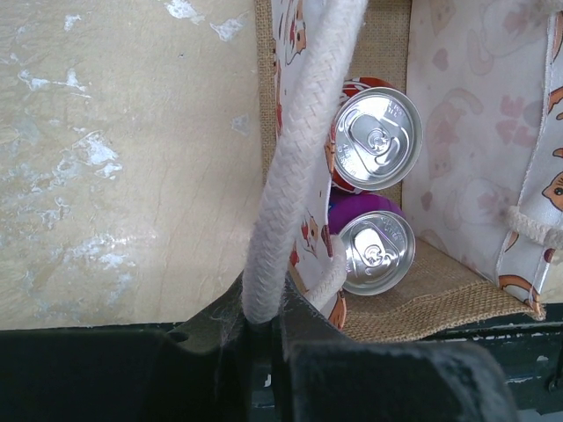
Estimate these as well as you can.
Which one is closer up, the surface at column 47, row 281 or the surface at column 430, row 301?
The surface at column 430, row 301.
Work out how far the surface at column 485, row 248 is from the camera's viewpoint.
Approximately 0.219 m.
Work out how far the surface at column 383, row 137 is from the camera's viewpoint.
Approximately 0.182 m.
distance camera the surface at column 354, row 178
Approximately 0.185 m.
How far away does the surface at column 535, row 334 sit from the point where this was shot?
Approximately 0.417 m.
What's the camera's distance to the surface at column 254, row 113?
Approximately 0.276 m.
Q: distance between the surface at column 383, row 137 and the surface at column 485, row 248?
Approximately 0.106 m.
